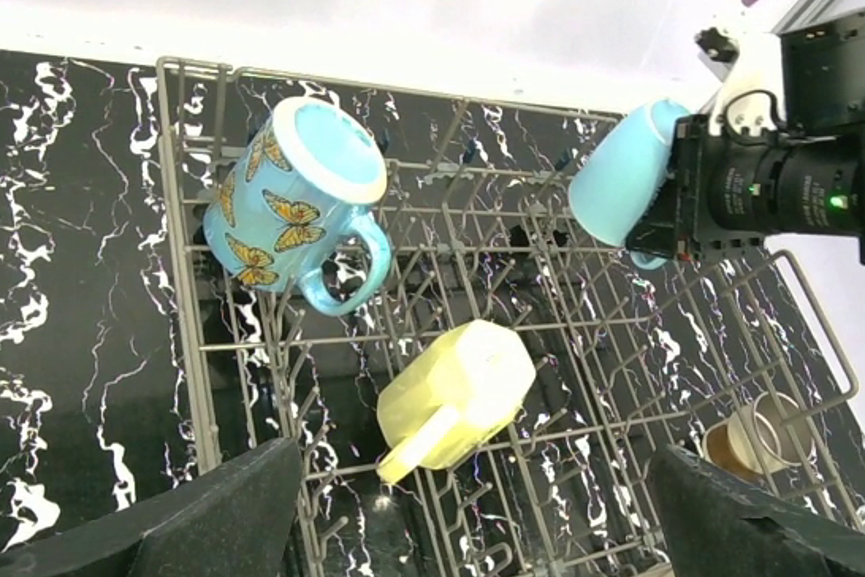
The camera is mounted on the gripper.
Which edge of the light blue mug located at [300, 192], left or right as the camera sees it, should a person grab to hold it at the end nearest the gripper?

right

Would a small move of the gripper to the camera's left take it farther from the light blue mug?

no

